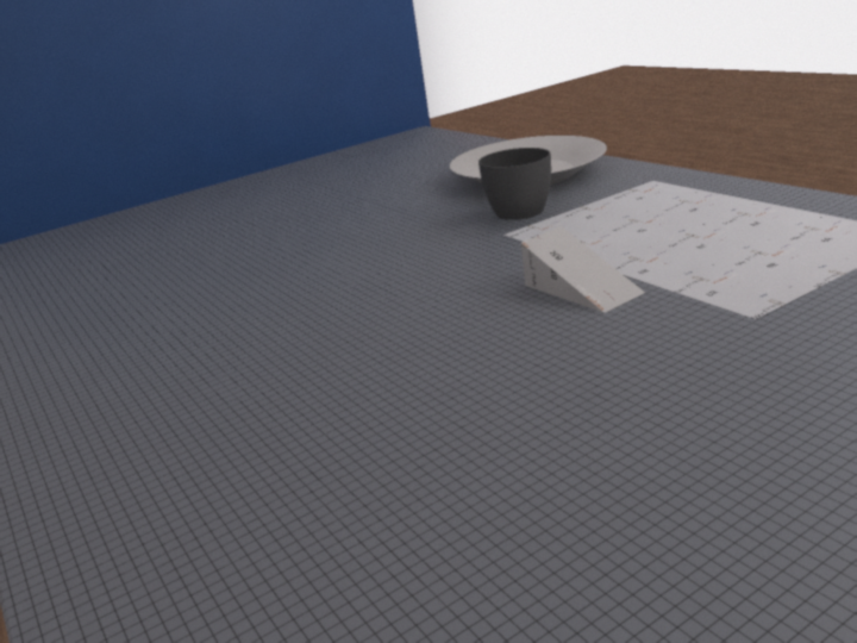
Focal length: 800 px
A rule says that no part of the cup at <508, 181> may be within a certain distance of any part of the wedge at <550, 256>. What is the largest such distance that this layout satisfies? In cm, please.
13.9

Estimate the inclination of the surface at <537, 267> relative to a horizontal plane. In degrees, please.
90

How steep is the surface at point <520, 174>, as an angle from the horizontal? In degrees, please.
88

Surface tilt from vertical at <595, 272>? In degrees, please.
67

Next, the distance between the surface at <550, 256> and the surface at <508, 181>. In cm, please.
18.2

